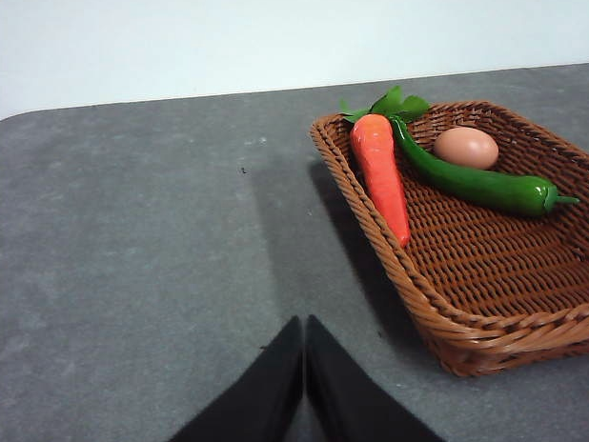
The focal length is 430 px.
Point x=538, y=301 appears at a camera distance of 0.27 m.
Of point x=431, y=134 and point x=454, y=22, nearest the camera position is point x=431, y=134.
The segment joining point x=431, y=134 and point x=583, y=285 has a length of 0.21 m.
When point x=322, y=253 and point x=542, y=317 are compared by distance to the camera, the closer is point x=542, y=317.
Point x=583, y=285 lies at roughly 0.28 m from the camera.
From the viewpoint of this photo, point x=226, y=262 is 0.34 m away.
